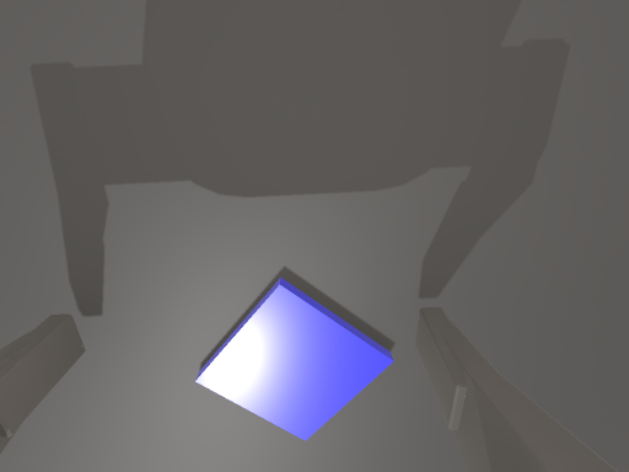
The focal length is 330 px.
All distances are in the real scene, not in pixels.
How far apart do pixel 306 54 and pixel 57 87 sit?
0.06m

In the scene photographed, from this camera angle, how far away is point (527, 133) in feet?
0.30

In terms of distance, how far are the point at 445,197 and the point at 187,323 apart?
0.09m

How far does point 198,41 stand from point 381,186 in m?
0.06

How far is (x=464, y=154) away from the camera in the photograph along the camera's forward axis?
0.309ft

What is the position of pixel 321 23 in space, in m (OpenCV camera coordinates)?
(0.002, -0.052, 0.081)

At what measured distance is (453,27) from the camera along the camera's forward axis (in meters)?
0.08

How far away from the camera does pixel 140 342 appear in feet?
0.38

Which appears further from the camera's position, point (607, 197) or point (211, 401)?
point (211, 401)

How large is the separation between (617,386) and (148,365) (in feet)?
0.58

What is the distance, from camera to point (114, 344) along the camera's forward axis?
0.12 metres

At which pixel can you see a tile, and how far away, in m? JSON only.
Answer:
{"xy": [294, 361], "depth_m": 0.114}

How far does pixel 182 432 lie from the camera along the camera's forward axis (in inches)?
5.16

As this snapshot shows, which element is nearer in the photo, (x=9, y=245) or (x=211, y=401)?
(x=9, y=245)

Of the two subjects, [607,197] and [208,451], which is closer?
[607,197]

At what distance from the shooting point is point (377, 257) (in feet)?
0.34

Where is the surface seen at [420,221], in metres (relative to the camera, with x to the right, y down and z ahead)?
(0.032, -0.004, 0.101)

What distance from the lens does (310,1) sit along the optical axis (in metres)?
0.08
